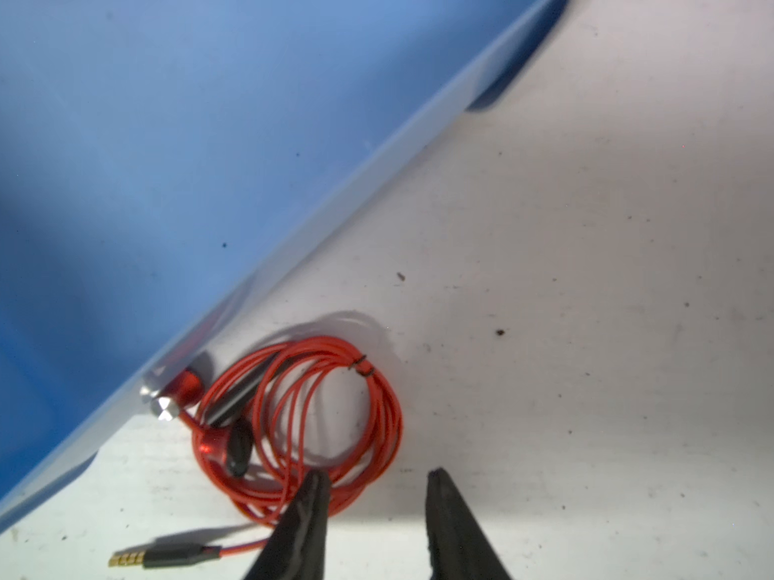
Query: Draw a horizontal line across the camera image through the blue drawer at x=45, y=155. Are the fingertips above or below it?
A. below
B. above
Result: A.
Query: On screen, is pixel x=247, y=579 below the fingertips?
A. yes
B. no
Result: A.
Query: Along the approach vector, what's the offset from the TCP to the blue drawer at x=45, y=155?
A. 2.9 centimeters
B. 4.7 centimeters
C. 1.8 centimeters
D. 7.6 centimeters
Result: B.
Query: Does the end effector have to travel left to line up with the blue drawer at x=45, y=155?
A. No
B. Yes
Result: B.
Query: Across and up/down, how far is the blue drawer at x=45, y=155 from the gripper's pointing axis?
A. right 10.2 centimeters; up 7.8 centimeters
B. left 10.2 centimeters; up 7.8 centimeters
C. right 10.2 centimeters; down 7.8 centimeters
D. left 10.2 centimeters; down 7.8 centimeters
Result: B.
